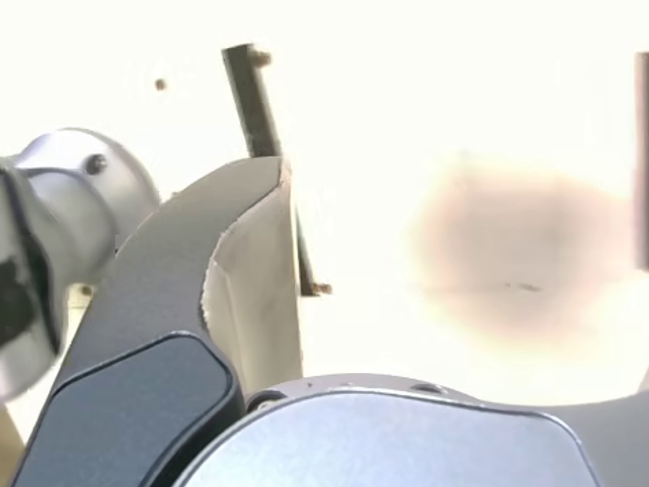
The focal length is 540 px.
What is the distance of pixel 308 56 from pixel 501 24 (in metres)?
0.091

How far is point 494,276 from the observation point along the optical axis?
0.295m

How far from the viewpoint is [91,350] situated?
0.073 m

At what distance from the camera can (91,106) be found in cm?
30.4

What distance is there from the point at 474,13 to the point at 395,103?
54 mm

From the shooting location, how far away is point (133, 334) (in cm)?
7.5

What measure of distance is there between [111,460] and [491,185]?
245mm

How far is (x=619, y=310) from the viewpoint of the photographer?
0.943 feet

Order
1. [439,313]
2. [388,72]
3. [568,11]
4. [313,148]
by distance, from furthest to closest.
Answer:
[439,313] → [313,148] → [388,72] → [568,11]

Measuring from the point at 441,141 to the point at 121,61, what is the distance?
0.181 metres

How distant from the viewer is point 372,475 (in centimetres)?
5.5

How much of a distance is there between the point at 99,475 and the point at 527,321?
278 millimetres

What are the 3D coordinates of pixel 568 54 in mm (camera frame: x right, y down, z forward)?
(108, -84, 240)

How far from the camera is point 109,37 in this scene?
28.4 centimetres

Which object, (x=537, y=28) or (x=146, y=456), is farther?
(x=537, y=28)

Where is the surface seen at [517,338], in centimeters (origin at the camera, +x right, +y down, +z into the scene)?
(10.7, 5.2, 30.8)

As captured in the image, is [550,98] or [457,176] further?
[457,176]

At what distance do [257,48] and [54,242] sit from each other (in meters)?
0.144

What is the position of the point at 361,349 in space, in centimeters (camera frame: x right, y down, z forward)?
(2.2, 6.4, 33.6)

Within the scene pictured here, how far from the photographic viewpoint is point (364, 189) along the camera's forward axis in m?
0.290

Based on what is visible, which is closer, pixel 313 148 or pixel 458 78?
pixel 458 78

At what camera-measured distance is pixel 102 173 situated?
11.89 inches

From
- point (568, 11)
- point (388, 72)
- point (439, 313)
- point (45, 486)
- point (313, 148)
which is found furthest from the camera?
point (439, 313)
